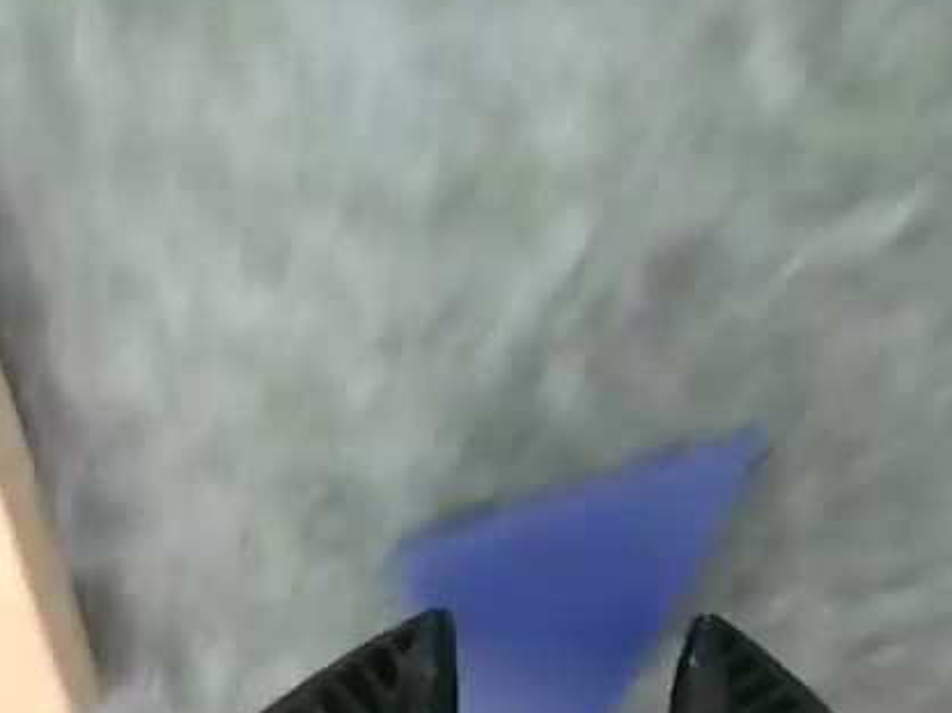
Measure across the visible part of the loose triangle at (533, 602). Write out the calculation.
Actual size ≈ 3.4 cm
Edge pixels: (414, 535), (642, 663)
Size in pixels = √((642 - 414)² + (663 - 535)²) = 261 px
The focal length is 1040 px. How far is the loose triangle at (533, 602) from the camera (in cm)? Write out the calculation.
Distance from the camera = focal length · actual size / size in pixels = 1040 · 3.4 / 261 = 13.5 cm
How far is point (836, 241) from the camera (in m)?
0.130
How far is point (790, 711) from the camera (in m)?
0.108
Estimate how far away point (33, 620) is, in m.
0.132
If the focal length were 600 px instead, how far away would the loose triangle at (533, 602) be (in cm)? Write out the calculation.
Distance from the camera = focal length · actual size / size in pixels = 600 · 3.4 / 261 = 7.8 cm
